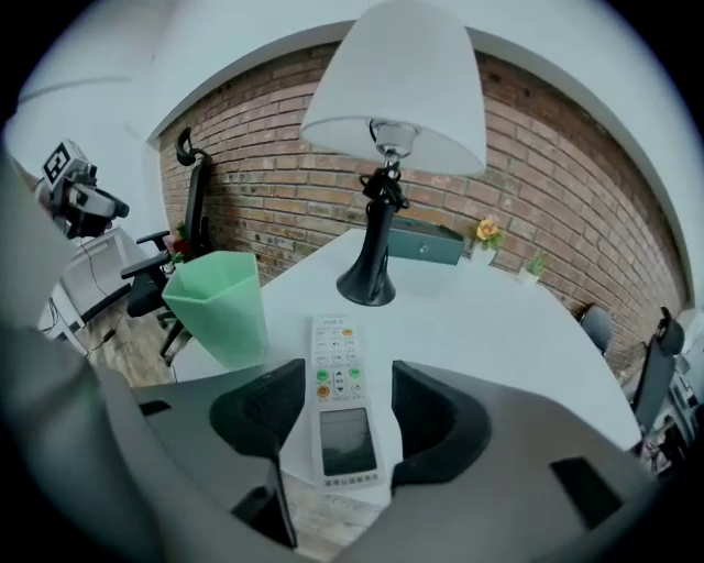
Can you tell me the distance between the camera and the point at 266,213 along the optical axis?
0.714 meters

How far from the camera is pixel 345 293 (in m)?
0.252

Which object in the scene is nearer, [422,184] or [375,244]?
[375,244]

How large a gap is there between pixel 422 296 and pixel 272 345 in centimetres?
24.3

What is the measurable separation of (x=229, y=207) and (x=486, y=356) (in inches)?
45.89

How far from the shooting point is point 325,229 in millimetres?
656

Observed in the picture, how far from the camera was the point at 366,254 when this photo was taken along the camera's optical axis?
9.39 inches

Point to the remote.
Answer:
(336,367)

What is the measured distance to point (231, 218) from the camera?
809mm

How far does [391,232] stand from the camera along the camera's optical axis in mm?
375

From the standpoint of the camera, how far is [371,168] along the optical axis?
49.5cm

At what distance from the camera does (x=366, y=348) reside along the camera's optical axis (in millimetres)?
178

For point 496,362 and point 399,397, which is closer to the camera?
point 399,397

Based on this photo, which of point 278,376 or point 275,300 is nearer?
point 278,376

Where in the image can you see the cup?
(220, 306)

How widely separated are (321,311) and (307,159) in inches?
23.86

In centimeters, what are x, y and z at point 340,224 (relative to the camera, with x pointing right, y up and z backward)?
(-3.2, 21.3, -62.4)

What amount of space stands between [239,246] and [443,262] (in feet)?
3.407

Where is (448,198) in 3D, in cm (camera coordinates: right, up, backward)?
(31.8, 26.1, -45.7)
